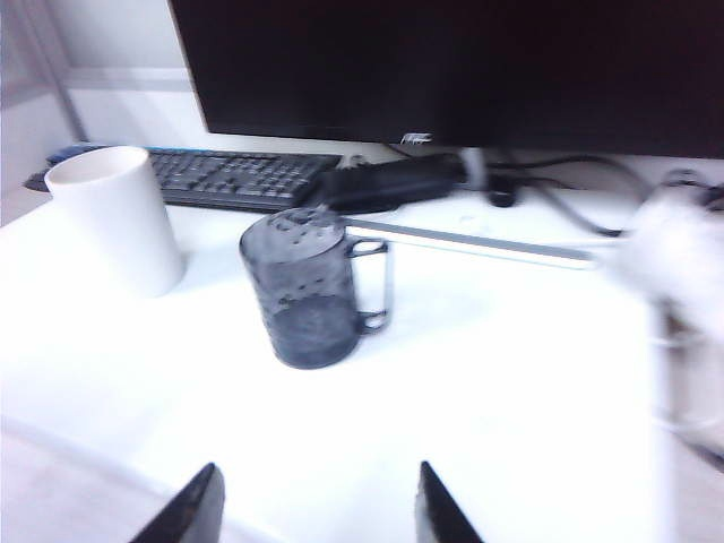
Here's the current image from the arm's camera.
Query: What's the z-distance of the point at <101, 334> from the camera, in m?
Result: 0.471 metres or so.
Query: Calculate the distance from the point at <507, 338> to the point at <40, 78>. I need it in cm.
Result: They're about 94.8 centimetres apart.
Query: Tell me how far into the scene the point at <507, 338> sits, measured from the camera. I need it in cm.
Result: Maybe 39.7 centimetres.
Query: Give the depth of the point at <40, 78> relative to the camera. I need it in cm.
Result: 91.5 centimetres from the camera.
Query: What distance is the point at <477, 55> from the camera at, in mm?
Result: Around 439 millimetres.
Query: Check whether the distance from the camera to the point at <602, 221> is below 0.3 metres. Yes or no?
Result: No.
